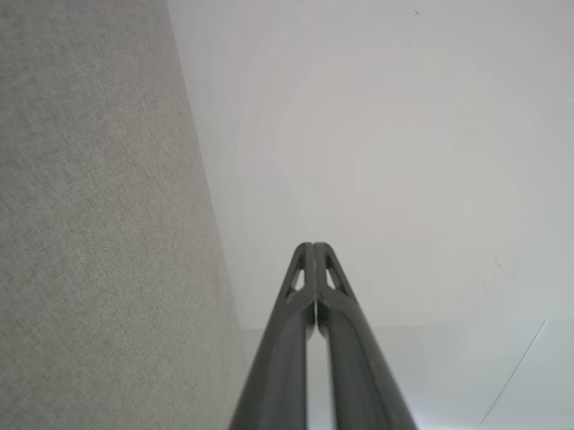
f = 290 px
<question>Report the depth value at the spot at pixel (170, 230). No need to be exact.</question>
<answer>30cm</answer>
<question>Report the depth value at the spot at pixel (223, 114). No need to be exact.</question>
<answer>54cm</answer>
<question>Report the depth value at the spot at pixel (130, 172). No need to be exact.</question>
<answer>24cm</answer>
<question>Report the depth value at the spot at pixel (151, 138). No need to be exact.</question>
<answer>28cm</answer>
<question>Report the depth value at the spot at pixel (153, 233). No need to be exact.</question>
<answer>27cm</answer>
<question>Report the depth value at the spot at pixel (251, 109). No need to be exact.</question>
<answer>53cm</answer>
